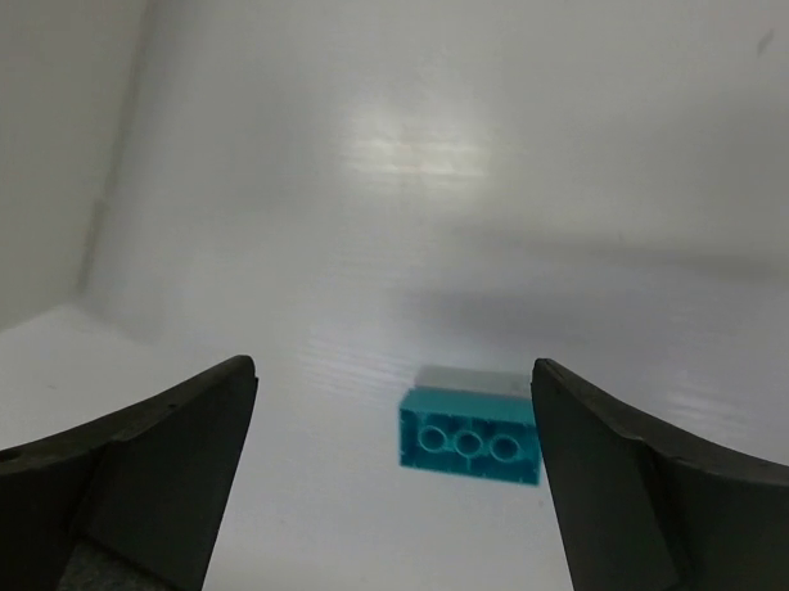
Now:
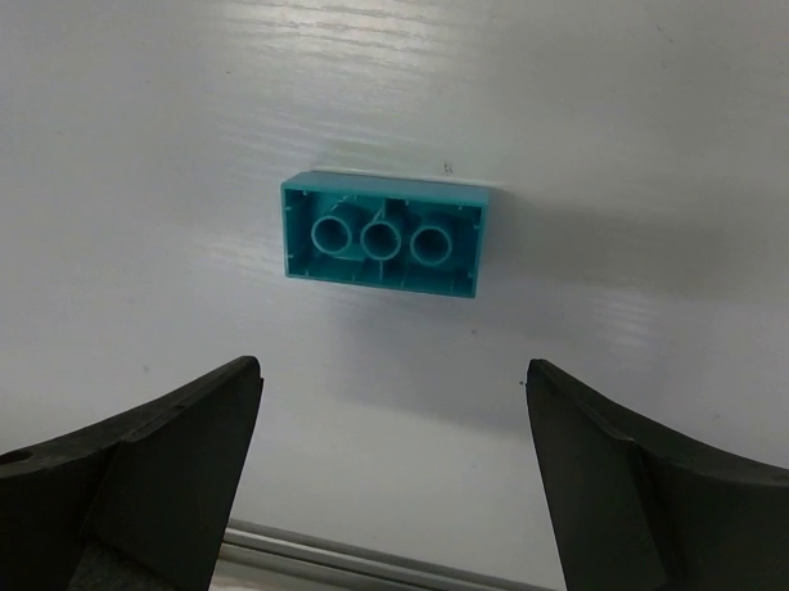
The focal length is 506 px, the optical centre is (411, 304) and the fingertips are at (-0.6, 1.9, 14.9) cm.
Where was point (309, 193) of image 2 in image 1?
[417, 412]
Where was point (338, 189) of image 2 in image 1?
[438, 410]
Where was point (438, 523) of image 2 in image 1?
out of view
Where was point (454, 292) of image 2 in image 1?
[523, 482]
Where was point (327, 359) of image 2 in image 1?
[428, 528]
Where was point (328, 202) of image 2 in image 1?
[434, 420]
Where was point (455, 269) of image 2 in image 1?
[523, 465]
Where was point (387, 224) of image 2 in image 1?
[472, 433]
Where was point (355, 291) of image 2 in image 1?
[450, 478]
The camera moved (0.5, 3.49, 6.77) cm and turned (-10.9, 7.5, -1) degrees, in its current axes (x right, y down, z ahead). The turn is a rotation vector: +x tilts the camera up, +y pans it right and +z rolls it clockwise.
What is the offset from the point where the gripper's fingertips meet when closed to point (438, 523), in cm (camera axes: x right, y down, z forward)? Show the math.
Match in image 1: out of view, so can't triangulate
Estimated depth ~ 24.0 cm
Right of the camera = (x - centre x) * depth / focal length = (438 - 411) * 24.0 / 506 = 1.3 cm
Down from the camera = (y - centre y) * depth / focal length = (523 - 304) * 24.0 / 506 = 10.4 cm
Offset = (right, down, depth) - fingertips = (1.3, 10.4, 24.0) - (-0.6, 1.9, 14.9) = (1.9, 8.5, 9.1) cm
Would the fingertips close on that exact spot? no
